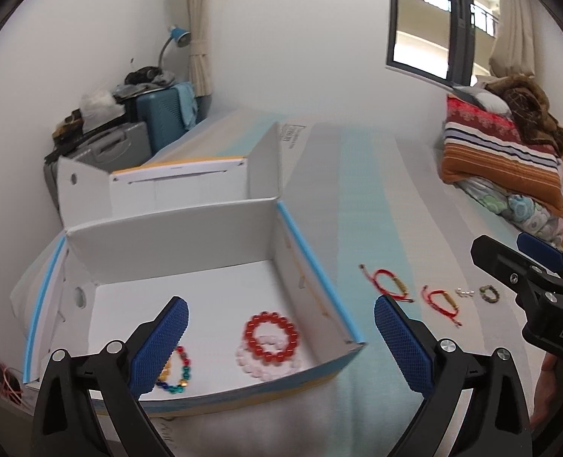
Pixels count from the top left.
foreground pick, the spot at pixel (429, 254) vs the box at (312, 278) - The box at (312, 278)
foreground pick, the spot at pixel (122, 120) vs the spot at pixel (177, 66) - The spot at pixel (122, 120)
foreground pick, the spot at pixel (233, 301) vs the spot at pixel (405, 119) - The spot at pixel (233, 301)
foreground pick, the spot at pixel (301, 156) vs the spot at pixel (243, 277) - The spot at pixel (243, 277)
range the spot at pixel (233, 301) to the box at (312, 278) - 0.141 meters
